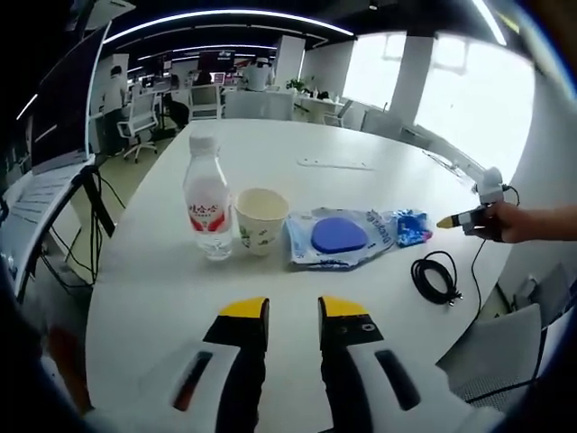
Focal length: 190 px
### Is the breadth of the paper cup smaller than 80mm?
(a) Yes
(b) No
(a) Yes

### How far from the paper cup at column 260, row 220 is the table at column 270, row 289?
(a) 33mm
(b) 20mm
(c) 94mm
(d) 56mm
(c) 94mm

### Please tell me the depth of the table as seen from the camera.
(a) 413mm
(b) 240mm
(c) 140mm
(b) 240mm

### Tell me the distance between the camera and the desk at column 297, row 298.
(a) 477mm
(b) 236mm
(b) 236mm

